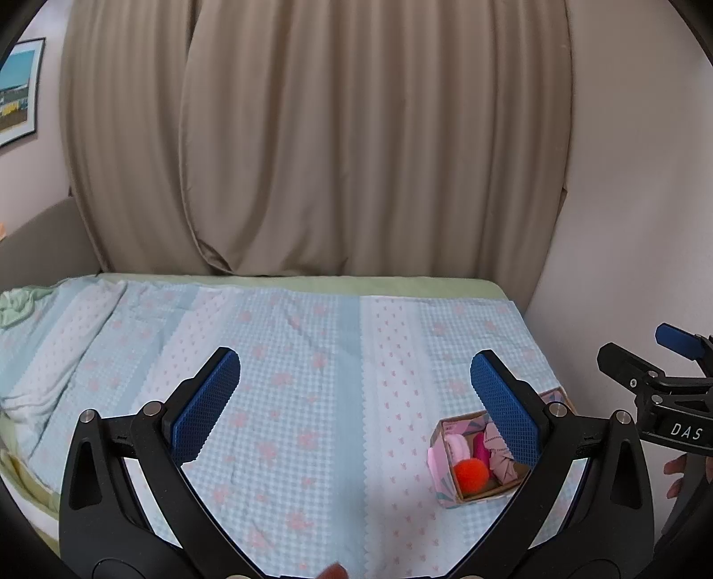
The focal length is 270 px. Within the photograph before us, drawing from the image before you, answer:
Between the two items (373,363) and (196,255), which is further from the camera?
(196,255)

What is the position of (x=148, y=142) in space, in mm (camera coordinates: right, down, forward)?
(-744, -492, 678)

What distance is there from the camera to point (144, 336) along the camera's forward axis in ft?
2.19

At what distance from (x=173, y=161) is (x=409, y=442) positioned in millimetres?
1085

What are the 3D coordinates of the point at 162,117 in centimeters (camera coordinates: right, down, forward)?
(-65.1, -54.7, 63.1)

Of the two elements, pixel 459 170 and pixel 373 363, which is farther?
pixel 459 170

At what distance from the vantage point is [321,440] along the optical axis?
49.2cm

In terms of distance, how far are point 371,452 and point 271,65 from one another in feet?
3.30

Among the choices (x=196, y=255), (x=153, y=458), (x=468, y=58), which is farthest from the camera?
(x=196, y=255)

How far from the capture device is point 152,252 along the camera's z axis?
921 mm

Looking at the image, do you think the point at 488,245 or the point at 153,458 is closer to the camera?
the point at 153,458

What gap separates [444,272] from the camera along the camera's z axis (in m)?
1.02

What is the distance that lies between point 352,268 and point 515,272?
0.63 meters

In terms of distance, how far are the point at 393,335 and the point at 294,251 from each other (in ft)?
1.46

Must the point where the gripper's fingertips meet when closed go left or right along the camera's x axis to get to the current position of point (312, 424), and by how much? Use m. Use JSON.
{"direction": "left", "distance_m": 0.090}

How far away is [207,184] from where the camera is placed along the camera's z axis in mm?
756

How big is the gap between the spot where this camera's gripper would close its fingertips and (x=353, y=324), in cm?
65.9

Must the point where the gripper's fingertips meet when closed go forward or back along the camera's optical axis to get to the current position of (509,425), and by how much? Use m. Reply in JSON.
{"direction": "back", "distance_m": 0.057}

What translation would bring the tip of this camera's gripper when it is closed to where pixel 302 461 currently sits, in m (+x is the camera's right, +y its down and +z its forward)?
(-0.104, 0.328, 0.315)

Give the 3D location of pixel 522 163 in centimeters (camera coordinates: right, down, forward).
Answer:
(55.5, -38.2, 72.3)

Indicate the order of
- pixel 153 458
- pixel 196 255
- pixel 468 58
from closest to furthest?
1. pixel 153 458
2. pixel 468 58
3. pixel 196 255

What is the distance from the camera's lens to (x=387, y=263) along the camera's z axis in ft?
3.33

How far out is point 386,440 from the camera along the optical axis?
493 mm

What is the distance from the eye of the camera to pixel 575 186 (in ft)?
2.13

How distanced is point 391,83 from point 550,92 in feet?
1.82

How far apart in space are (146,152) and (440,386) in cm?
121.4

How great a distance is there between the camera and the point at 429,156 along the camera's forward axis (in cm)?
77.3
